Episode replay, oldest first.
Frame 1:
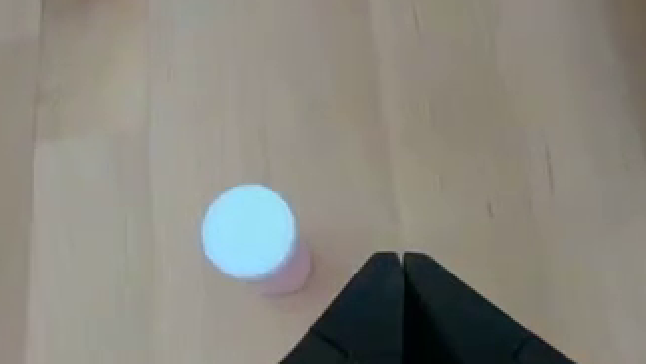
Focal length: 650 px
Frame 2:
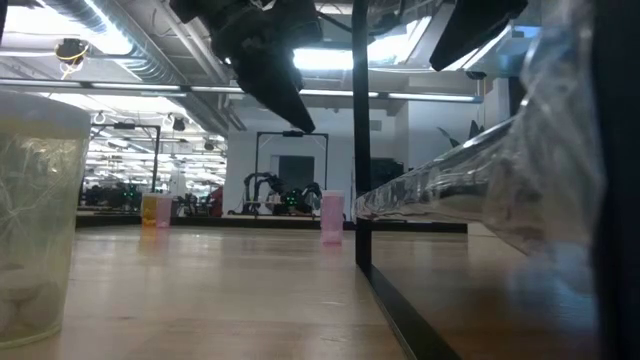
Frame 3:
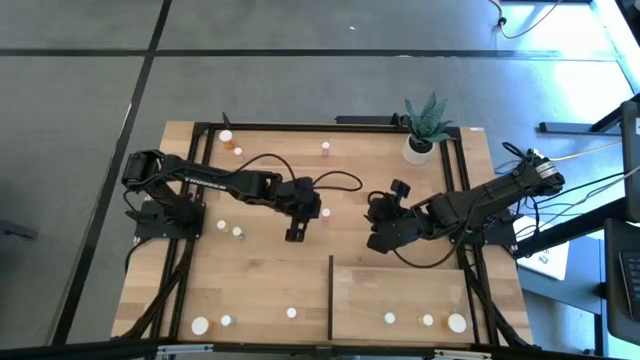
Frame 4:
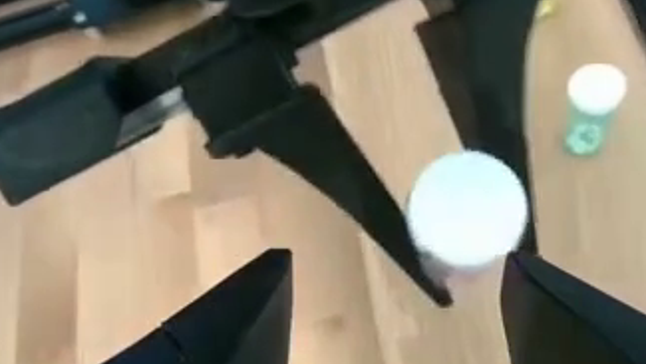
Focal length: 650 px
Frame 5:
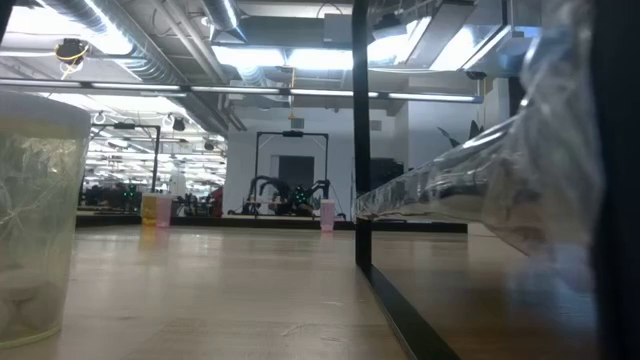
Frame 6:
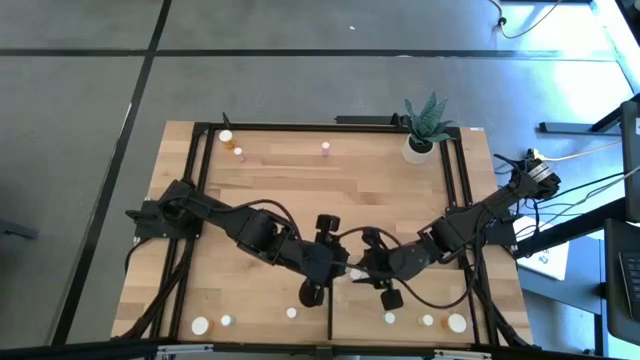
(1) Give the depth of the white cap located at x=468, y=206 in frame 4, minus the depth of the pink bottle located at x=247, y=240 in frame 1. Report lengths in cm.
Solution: -2.9 cm
